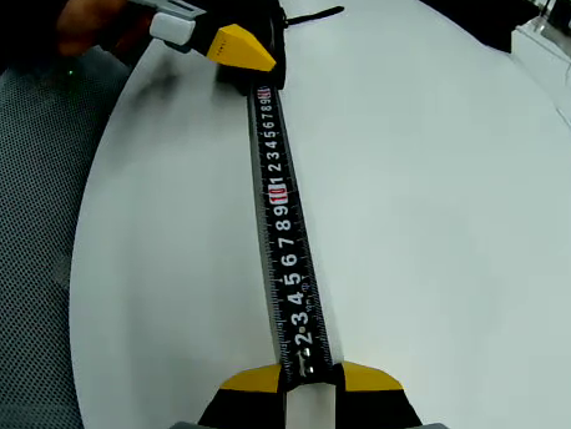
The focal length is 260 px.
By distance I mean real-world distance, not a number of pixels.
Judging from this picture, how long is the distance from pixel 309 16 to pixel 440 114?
0.23 metres

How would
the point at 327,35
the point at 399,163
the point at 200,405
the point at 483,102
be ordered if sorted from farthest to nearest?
1. the point at 327,35
2. the point at 483,102
3. the point at 399,163
4. the point at 200,405

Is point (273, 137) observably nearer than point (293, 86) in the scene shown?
Yes

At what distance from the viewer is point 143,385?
0.12 metres

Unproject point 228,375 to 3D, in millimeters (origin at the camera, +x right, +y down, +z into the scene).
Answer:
(-33, 86, 121)

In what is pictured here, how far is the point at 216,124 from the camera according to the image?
0.20 m

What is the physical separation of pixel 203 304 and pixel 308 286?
0.211ft

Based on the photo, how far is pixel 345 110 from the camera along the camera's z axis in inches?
7.58

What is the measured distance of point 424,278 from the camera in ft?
0.43

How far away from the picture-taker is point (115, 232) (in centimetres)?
16.8

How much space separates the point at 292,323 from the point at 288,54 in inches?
9.91

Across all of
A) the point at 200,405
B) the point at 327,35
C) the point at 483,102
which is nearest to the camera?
the point at 200,405

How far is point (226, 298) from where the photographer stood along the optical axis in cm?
14.0

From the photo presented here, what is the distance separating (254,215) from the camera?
160 mm

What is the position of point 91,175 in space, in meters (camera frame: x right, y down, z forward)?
(-0.185, -0.040, 0.200)

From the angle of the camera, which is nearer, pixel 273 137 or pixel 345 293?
pixel 345 293

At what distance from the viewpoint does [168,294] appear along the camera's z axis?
144 mm

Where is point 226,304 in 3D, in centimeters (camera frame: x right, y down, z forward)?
(-3.4, 5.0, 13.8)

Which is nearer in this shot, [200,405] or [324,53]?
[200,405]

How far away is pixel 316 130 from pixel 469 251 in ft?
0.44

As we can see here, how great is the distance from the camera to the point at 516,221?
0.14 m

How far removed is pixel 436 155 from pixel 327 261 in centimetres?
11.4

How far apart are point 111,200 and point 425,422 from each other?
0.873 feet
